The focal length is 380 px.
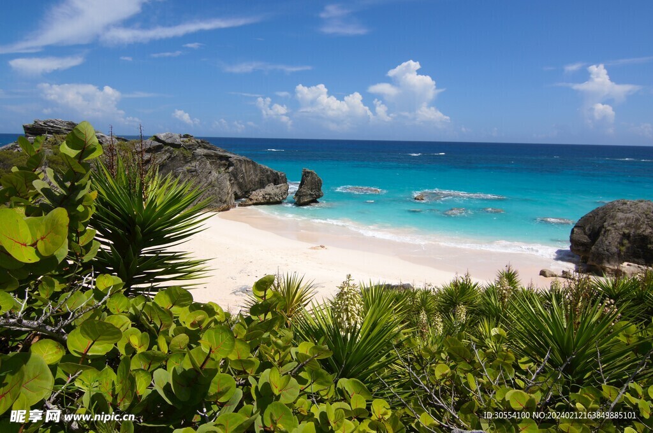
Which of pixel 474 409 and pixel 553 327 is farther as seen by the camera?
pixel 553 327

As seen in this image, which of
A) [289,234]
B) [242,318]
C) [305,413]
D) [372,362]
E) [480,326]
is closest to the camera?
[305,413]

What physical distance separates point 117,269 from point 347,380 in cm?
177

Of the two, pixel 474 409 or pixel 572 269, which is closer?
pixel 474 409

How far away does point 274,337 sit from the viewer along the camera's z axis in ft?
5.74

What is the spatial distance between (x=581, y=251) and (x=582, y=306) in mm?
18174

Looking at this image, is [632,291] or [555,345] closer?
[555,345]

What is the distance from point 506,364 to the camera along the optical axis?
1932mm

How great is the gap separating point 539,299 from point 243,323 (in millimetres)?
3839

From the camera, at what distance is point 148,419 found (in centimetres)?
124

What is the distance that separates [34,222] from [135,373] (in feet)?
1.87

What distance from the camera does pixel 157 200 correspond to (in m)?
2.80

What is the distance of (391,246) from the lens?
1892cm

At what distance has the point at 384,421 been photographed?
1.50m

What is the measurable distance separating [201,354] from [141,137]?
12.1ft

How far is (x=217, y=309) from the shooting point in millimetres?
1903

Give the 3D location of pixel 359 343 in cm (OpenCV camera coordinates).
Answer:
(19, 71, 211)

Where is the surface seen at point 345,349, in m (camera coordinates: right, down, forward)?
(0.11, 0.73, 2.08)

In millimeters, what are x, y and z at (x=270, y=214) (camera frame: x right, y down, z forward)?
(-3908, -112, 26312)

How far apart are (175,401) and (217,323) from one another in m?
0.55

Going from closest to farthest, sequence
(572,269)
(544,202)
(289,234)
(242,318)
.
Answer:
(242,318)
(572,269)
(289,234)
(544,202)

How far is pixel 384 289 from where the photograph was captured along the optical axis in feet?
14.7

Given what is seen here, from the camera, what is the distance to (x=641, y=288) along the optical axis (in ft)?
16.8
